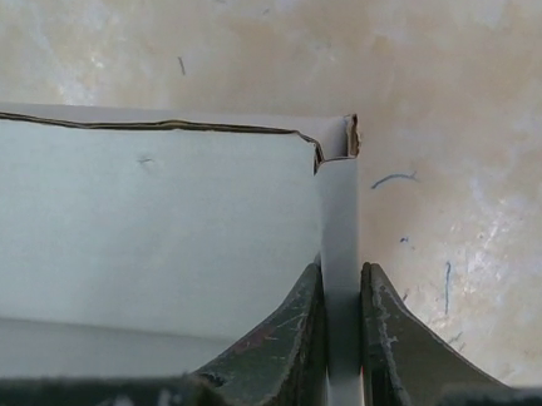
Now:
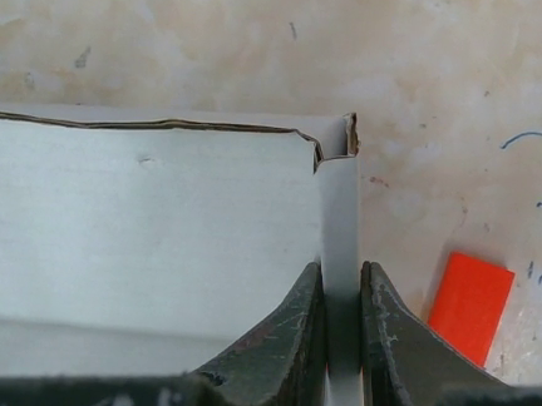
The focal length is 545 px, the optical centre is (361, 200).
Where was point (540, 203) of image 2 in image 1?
[403, 239]
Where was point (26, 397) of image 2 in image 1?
on the gripper
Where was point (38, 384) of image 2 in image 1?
on the gripper
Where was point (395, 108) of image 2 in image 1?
hidden
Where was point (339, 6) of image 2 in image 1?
[225, 44]
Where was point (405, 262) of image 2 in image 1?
hidden
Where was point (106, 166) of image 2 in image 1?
moved
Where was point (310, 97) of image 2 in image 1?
hidden
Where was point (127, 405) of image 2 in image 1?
on the gripper
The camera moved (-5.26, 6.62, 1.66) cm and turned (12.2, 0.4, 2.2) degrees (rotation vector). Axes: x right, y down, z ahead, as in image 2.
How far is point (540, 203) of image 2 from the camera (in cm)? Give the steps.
Same point in image 1: (403, 239)
Lens distortion: small
Without the rotation = (403, 239) rotated by (-12.2, -0.4, -2.2) degrees = (405, 358)
Disparity in y = 358 - 203 = 155 px
Pixels from centre = 358 - 200 = 158 px
Depth = (focal length * move down - pixels from centre * move ahead) / disparity = (545 * 6.62 - 158 * 1.66) / 155 = (3607.9 - 262.28) / 155 = 3345.62 / 155 = 21.6 cm
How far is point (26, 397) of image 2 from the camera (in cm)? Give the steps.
Same point in image 1: it moves with the camera, so can't triangulate
Depth: about 3.3 cm
